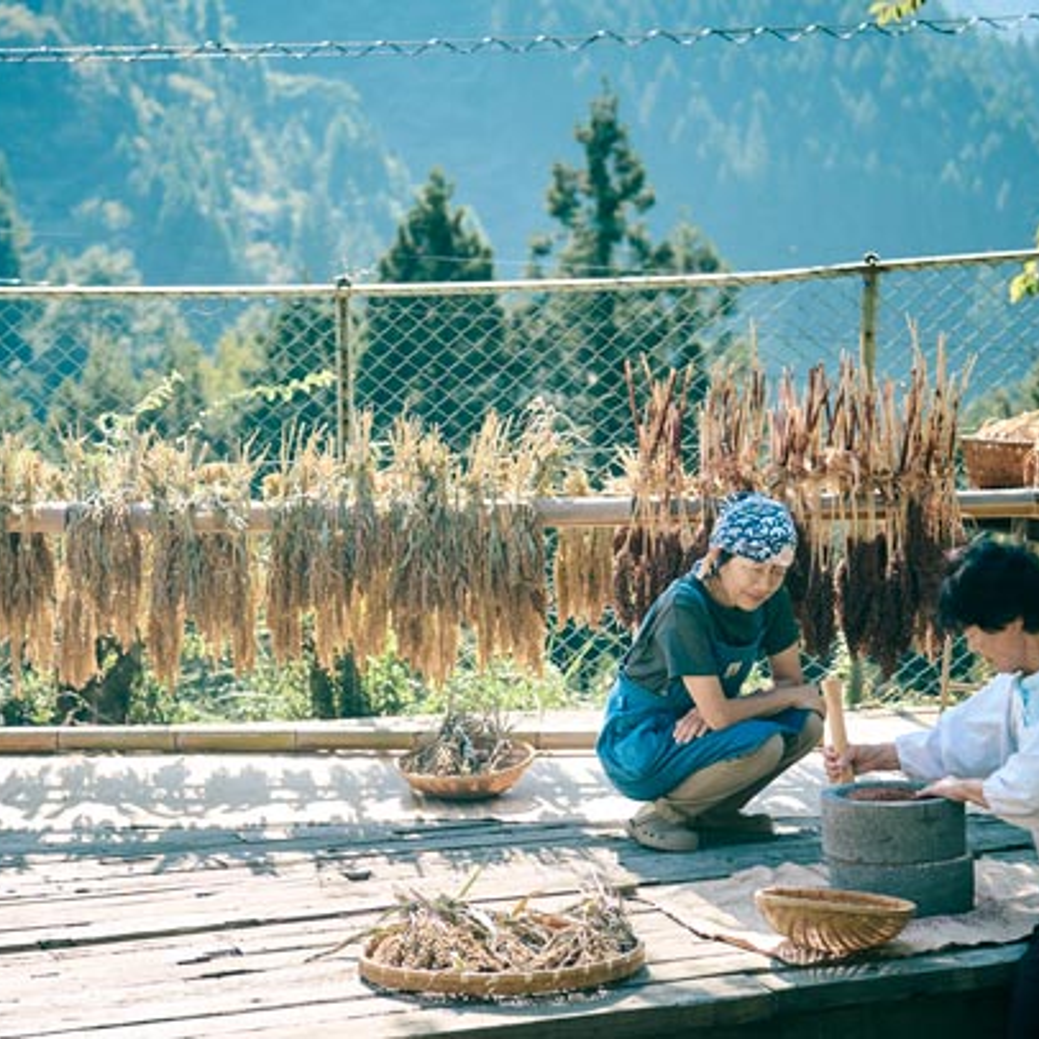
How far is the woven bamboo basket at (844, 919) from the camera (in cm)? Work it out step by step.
Endpoints: (756, 906), (915, 912)
Physical size ≈ 33.3 cm
Apparent size = √((915 - 756)² + (912 - 906)²) = 159 px
Focal length ≈ 1820 px
Depth = focal length · physical size / apparent size = 1820 · 33.3 / 159 = 381.2 cm
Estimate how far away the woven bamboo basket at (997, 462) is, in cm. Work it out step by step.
Endpoints: (960, 452), (1032, 452)
Physical size ≈ 23.1 cm
Apparent size = 1032 - 960 = 72 px
Depth = focal length · physical size / apparent size = 1820 · 23.1 / 72 = 583.9 cm
